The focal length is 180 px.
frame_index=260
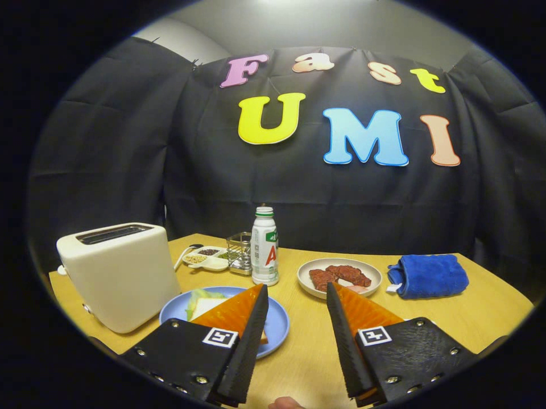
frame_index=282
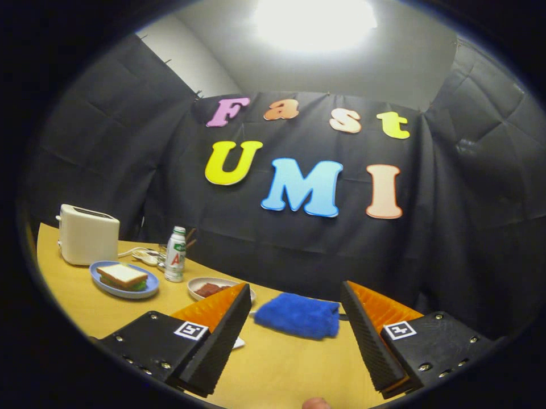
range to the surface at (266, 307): 14.2 inches.
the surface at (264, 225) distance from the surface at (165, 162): 35.9 inches.
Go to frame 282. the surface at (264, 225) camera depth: 33.0 inches.
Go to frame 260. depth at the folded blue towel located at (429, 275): 10.2 inches.
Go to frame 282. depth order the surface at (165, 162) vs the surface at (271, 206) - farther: The surface at (165, 162).
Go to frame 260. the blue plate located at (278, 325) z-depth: 9.2 inches.
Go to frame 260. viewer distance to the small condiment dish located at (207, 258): 21.3 inches.
